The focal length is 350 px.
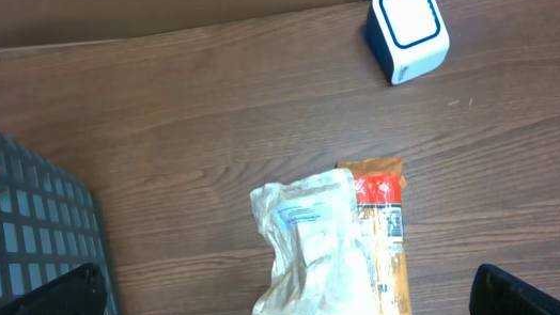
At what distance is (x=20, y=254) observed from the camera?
0.997ft

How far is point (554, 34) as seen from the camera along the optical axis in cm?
55.0

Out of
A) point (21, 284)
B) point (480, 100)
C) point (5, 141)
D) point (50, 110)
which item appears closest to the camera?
point (21, 284)

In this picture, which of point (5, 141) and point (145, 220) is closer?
point (5, 141)

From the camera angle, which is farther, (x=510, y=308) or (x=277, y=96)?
(x=277, y=96)

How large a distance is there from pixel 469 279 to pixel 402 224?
0.11 metres

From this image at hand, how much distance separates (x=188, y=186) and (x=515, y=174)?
478 mm

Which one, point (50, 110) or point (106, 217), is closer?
point (106, 217)

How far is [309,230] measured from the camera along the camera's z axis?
0.45 meters

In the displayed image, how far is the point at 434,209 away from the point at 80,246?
0.47 m

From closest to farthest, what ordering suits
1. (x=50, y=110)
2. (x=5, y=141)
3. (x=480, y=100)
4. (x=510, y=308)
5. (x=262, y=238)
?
1. (x=510, y=308)
2. (x=5, y=141)
3. (x=262, y=238)
4. (x=480, y=100)
5. (x=50, y=110)

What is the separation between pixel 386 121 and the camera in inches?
20.81

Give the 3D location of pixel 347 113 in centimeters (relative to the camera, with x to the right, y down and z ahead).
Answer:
(10.5, -6.8, 53.6)

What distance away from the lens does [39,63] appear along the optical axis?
0.60 metres

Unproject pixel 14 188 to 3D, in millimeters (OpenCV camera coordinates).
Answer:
(-254, 30, 330)

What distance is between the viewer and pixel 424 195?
49.3cm

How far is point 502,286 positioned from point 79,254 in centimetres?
45.2

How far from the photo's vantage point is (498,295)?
0.255 feet

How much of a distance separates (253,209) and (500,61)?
45.2cm

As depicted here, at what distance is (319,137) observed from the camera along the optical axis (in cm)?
52.9

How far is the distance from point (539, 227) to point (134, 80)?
0.65 meters

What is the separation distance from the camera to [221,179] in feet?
1.71

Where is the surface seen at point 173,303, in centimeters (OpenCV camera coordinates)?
(-14.7, 20.2, 47.6)
